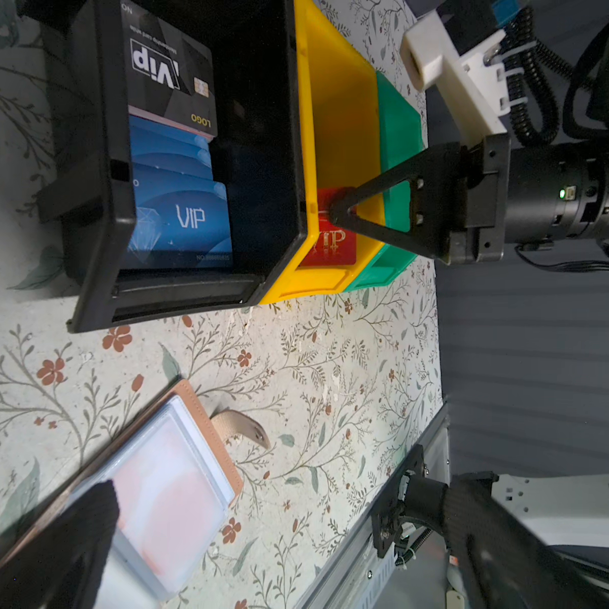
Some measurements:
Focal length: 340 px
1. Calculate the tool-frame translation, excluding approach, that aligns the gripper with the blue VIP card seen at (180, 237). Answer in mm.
58 to the left and 29 up
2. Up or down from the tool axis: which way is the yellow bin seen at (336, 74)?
up
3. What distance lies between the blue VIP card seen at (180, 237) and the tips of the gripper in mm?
155
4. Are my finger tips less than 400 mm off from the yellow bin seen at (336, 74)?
yes
